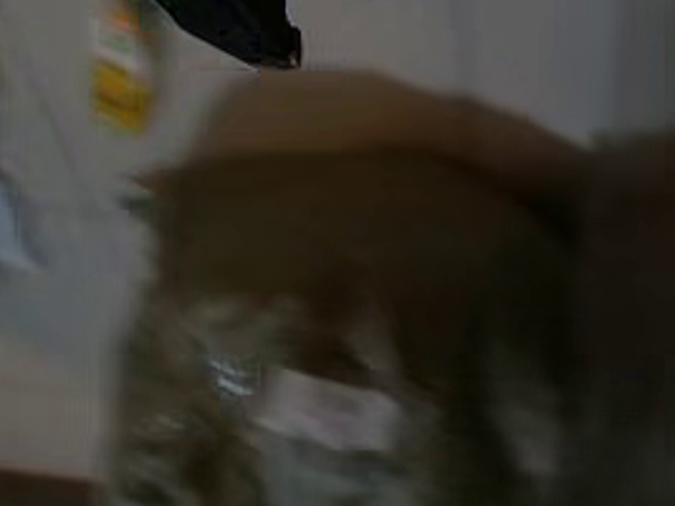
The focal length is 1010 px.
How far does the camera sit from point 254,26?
107 millimetres

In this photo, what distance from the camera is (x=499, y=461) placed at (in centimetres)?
103.6

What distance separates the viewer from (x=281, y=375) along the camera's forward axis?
1004mm

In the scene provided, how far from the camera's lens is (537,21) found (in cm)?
98.0

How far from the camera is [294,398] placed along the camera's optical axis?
3.285 feet

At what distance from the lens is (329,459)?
3.312ft

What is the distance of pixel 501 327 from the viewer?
1.036 metres

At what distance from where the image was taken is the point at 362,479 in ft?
3.318

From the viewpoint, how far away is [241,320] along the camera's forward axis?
1.025m

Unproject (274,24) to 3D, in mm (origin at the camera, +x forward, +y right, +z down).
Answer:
(109, -7, -25)
